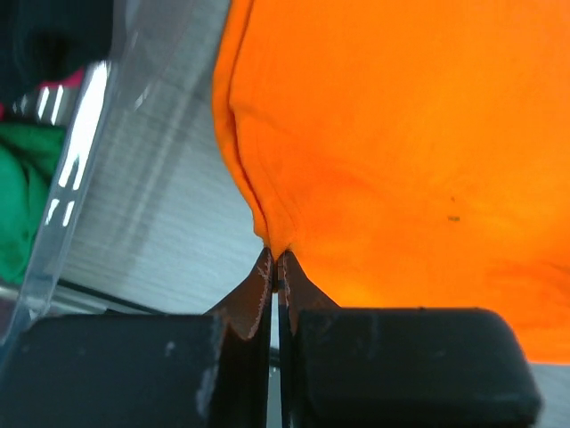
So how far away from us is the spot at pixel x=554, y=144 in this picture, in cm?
About 27.8 cm from the camera.
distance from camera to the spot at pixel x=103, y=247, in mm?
249 mm.
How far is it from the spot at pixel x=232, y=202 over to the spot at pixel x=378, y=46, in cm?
They're about 14.4 cm apart.
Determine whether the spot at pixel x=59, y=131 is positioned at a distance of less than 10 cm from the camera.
no
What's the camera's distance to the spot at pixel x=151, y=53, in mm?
About 208 mm.
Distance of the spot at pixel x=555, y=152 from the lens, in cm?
I'd estimate 28.1 cm.
